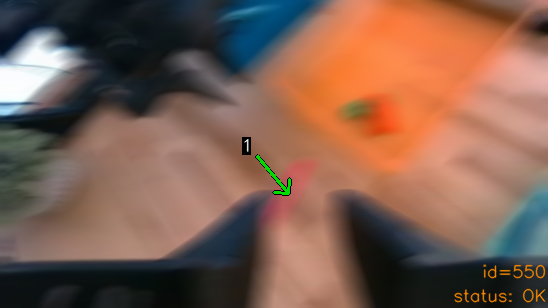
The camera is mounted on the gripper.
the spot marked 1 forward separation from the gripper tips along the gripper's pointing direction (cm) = 20.4
